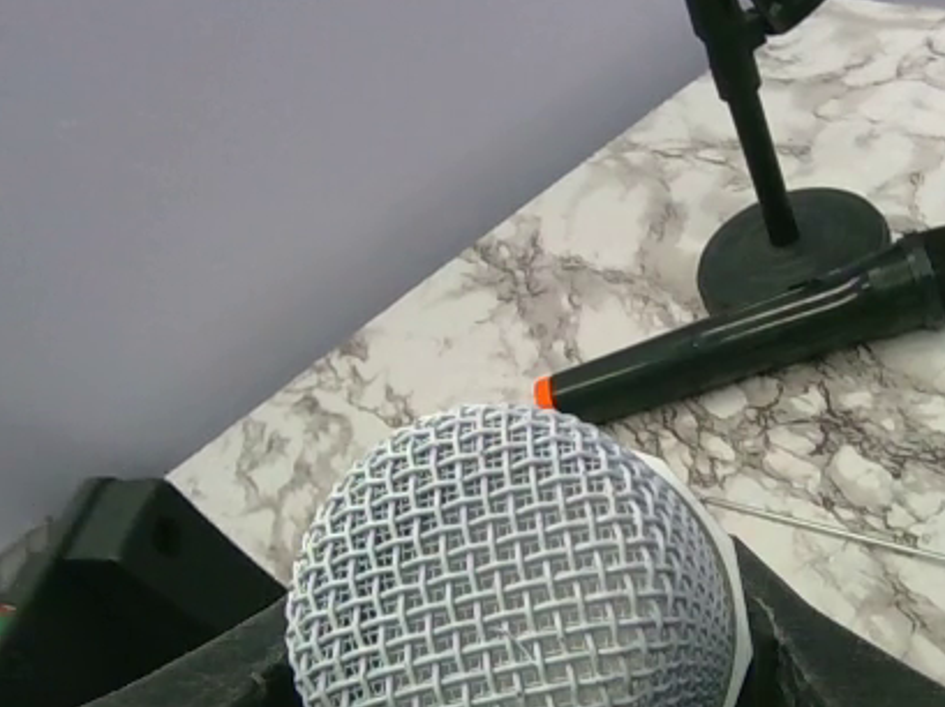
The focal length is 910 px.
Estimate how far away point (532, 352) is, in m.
0.573
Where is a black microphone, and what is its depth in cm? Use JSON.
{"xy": [936, 271], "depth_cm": 42.7}
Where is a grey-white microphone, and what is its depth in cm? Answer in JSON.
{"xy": [521, 622], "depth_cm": 8.4}
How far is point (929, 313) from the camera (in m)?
0.438
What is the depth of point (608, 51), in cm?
72.5
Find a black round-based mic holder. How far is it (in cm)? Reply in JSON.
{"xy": [745, 269], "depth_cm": 51.4}
